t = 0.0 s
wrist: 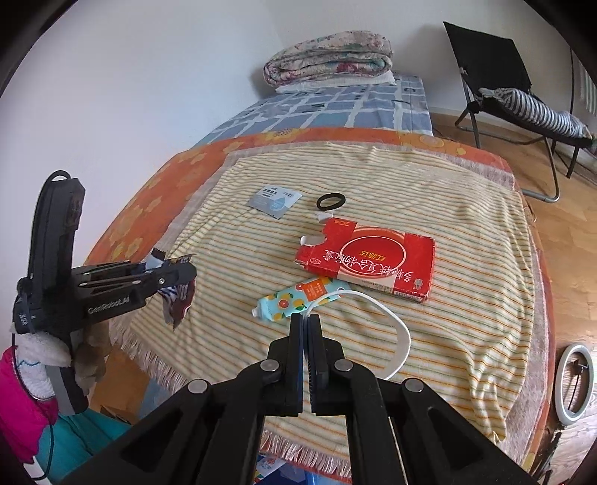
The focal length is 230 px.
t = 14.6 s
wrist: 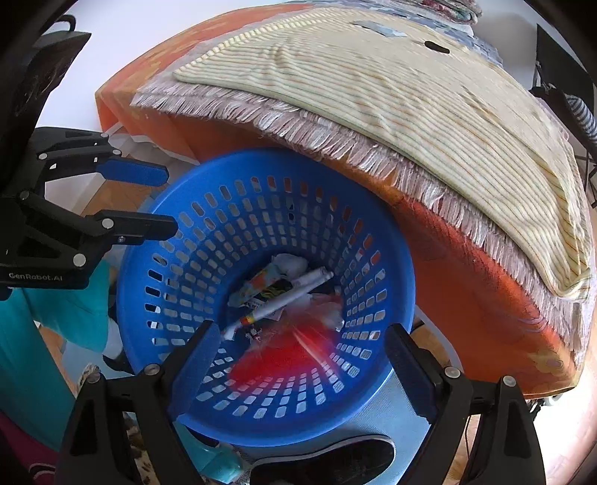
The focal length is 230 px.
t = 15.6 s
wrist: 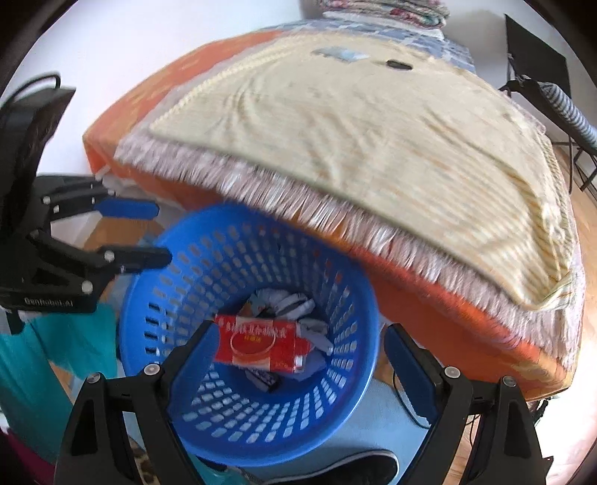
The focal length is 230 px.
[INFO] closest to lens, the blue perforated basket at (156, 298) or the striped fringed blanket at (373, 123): striped fringed blanket
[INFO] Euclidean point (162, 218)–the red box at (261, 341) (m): 0.470
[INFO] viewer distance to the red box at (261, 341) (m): 0.335
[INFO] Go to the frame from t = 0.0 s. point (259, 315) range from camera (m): 0.238
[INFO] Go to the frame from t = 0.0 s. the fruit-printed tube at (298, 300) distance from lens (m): 0.241
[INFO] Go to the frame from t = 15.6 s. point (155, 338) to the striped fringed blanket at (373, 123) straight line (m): 0.324
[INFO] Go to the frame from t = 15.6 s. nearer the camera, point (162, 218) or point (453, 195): point (453, 195)
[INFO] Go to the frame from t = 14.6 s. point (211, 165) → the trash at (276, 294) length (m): 0.236
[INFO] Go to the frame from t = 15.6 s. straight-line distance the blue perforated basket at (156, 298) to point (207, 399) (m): 0.140
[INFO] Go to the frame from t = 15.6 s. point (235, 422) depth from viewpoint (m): 0.203
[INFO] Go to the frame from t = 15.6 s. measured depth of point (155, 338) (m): 0.220
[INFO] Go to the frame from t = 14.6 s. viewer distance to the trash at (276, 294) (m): 0.375
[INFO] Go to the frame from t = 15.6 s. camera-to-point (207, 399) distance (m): 0.233
